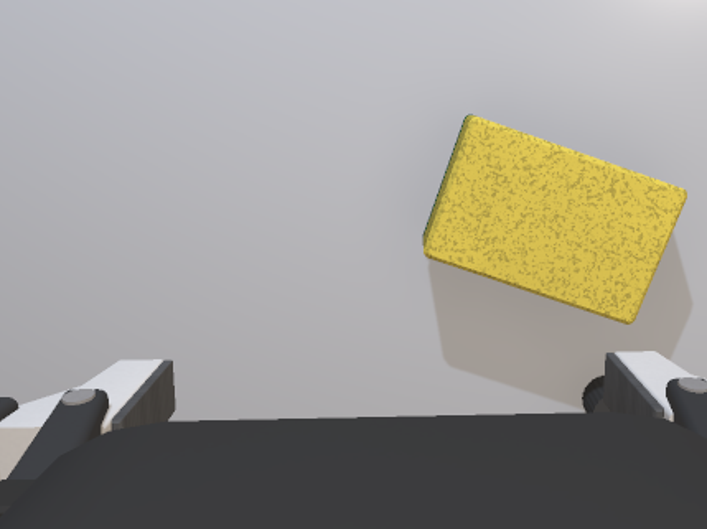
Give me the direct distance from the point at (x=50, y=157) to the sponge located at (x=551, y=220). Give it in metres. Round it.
Close to 0.23 metres.
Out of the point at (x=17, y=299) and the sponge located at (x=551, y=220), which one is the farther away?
The point at (x=17, y=299) is farther.
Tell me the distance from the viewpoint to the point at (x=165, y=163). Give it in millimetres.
Maybe 297 millimetres.
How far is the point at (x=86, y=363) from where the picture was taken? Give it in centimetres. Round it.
Estimated at 33 centimetres.
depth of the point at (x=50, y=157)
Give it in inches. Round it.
12 inches or so.
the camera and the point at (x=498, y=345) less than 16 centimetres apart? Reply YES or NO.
NO
